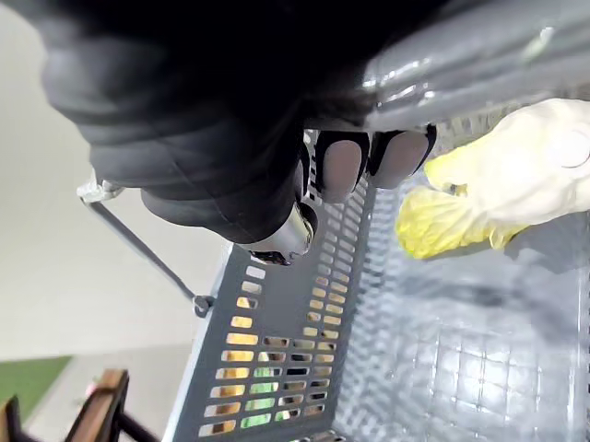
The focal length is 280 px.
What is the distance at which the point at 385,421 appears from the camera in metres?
0.255

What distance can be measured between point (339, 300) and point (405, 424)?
0.123 metres

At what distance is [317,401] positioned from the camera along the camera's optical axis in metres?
0.273

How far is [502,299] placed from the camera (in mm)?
232

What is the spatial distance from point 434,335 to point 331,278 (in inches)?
4.30

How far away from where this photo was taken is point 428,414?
24.1 cm

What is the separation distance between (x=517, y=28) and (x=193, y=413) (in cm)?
24.2

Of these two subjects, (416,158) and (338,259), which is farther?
(338,259)

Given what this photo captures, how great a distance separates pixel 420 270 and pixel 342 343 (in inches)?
4.47

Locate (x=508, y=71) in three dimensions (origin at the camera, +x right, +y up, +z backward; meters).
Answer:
(0.041, 0.030, -0.051)

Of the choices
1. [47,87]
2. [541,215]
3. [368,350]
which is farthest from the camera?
[368,350]

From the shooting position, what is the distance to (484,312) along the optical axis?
24.0cm

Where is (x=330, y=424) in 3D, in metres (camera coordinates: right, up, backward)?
(0.043, -0.192, -0.276)

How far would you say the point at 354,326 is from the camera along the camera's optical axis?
12.21 inches

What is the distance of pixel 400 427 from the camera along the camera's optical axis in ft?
0.809

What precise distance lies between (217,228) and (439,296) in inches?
10.05

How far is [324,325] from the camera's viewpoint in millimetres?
292

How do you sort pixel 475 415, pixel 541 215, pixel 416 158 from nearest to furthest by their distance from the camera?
pixel 416 158 < pixel 541 215 < pixel 475 415

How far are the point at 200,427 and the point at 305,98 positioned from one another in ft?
0.731

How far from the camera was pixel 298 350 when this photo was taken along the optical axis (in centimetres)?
26.6

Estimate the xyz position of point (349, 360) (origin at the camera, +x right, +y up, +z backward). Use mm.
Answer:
(67, -139, -299)

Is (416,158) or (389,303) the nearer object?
(416,158)
